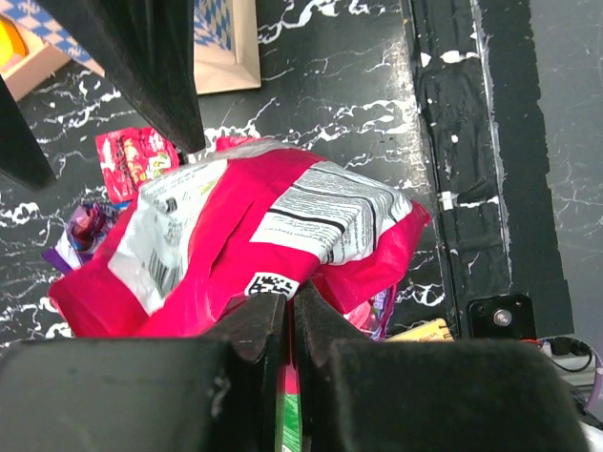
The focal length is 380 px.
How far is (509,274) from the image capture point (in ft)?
1.416

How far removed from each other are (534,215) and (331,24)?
315 millimetres

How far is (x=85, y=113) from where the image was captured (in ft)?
1.536

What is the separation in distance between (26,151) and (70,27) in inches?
4.01

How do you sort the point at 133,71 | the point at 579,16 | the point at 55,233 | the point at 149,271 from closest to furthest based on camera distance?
the point at 133,71, the point at 149,271, the point at 579,16, the point at 55,233

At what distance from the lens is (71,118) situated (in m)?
0.471

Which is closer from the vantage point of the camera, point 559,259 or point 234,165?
point 234,165

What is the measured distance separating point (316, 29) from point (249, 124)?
13.2 cm

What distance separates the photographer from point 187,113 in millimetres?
136

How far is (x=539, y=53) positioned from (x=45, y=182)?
18.62 inches

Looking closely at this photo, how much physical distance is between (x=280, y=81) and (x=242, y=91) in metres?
0.047

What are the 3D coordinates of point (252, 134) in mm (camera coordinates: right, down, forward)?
(-59, -109, 447)

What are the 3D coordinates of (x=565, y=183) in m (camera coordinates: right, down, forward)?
(0.293, -0.047, 0.415)

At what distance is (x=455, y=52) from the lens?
415mm

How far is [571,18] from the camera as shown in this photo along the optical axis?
1.306 feet

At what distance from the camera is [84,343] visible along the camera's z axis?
0.033 m

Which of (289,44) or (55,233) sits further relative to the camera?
(55,233)

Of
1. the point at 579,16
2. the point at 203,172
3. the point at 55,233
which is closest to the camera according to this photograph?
the point at 203,172

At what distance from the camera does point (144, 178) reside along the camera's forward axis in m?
0.453

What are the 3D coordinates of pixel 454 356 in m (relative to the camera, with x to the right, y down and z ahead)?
(0.013, 0.011, 0.033)

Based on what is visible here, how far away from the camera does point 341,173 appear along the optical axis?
6.92 inches

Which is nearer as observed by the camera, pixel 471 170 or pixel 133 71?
pixel 133 71

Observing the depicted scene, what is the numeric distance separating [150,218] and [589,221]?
460 mm
